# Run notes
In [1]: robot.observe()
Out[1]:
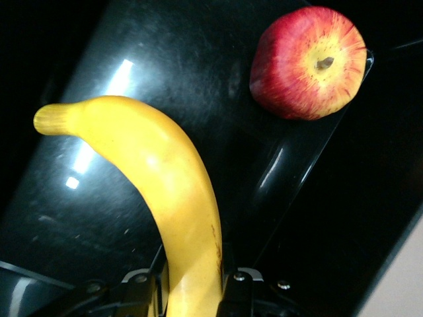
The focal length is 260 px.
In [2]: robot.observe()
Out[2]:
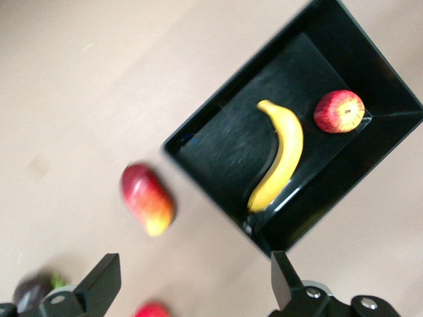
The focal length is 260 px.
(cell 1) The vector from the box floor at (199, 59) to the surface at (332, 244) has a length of 166 mm.
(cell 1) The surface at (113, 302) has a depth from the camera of 107 mm.
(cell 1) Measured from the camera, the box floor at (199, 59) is 198 mm away.
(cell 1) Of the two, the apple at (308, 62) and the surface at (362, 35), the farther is the surface at (362, 35).
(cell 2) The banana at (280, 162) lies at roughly 409 mm from the camera.
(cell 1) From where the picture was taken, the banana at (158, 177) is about 121 mm away.
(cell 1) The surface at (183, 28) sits 192 mm from the camera.
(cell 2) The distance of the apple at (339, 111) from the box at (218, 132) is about 196 mm.
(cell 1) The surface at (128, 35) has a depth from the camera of 187 mm.
